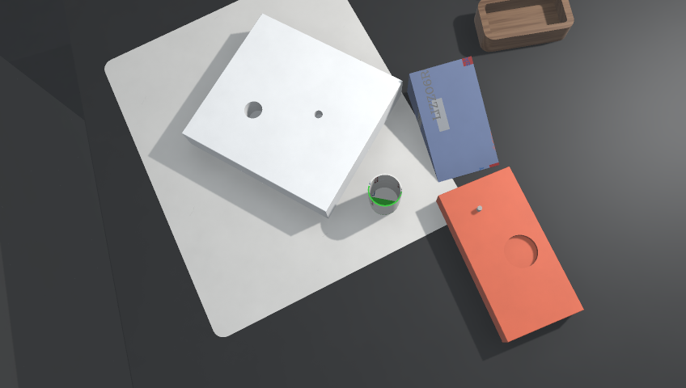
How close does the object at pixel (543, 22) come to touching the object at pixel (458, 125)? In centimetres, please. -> 4.7
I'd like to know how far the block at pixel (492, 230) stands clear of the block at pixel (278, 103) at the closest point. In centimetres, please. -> 11.0
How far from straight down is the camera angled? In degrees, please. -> 16
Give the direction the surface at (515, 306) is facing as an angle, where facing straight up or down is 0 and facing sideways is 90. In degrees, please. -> 0
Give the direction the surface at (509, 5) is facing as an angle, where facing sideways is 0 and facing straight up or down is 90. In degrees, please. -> 1
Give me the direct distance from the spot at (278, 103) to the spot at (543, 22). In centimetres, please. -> 38.3
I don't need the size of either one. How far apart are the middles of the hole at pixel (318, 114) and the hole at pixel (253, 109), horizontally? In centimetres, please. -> 8.6
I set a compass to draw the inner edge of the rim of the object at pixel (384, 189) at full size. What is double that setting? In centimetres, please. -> 3.8
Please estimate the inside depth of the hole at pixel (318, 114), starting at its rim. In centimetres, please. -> 1.2
